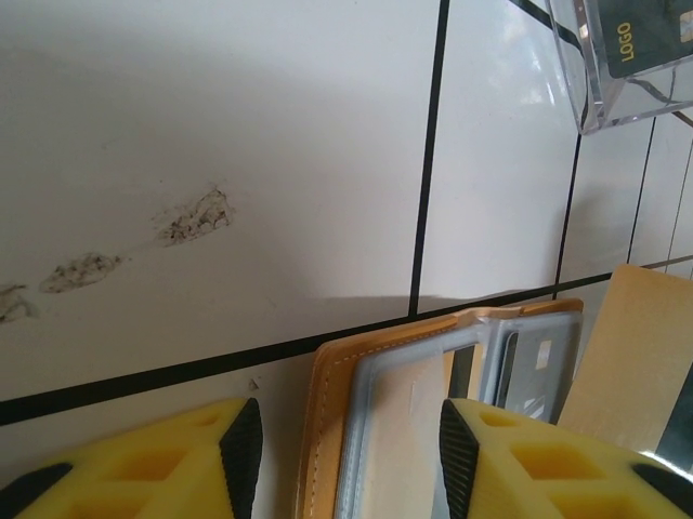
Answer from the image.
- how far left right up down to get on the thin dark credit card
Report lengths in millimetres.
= 109 to the right, 78 up
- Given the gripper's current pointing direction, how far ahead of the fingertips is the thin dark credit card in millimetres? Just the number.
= 108
